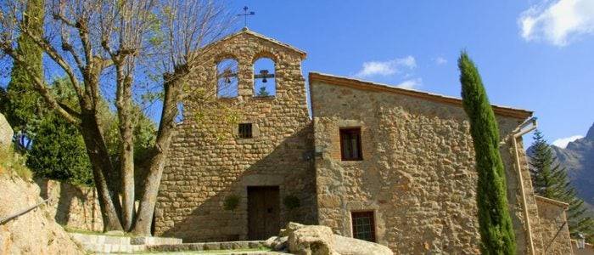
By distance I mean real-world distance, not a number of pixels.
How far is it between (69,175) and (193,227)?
4278 mm

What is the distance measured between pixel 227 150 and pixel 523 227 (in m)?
8.32

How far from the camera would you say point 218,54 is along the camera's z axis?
1455cm

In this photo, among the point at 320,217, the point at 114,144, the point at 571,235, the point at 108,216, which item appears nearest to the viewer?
the point at 108,216

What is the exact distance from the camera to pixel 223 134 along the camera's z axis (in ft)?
45.6

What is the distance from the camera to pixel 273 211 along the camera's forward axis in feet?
45.5

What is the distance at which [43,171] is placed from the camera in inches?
550

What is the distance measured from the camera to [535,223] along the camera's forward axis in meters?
12.0

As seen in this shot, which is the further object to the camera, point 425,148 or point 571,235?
point 571,235

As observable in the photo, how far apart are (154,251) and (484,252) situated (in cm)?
710

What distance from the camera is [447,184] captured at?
12344 millimetres

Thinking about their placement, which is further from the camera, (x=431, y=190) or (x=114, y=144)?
(x=114, y=144)

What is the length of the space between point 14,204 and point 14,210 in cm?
7

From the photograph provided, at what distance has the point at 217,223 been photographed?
43.6 ft

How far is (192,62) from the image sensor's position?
38.5ft

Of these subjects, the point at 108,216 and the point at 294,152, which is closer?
the point at 108,216

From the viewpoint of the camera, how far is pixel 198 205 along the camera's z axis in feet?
44.1

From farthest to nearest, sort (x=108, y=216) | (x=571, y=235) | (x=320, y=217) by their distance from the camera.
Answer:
(x=571, y=235), (x=320, y=217), (x=108, y=216)

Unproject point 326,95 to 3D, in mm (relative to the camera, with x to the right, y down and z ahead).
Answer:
(817, -888, 12953)

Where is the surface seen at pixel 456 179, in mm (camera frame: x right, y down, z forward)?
(4274, 1395, 12398)

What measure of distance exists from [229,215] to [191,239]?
4.11 feet

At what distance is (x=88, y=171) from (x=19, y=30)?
219 inches

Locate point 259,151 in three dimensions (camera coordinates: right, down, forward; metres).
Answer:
(-1.13, 0.72, 13.89)
